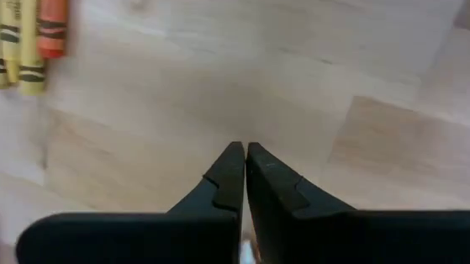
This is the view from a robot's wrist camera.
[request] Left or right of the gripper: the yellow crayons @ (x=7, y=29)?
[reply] left
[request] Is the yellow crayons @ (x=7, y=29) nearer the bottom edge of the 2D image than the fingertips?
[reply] no
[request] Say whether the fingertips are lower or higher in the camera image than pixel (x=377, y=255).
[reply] higher
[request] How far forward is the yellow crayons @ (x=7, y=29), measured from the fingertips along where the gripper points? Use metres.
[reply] 0.019
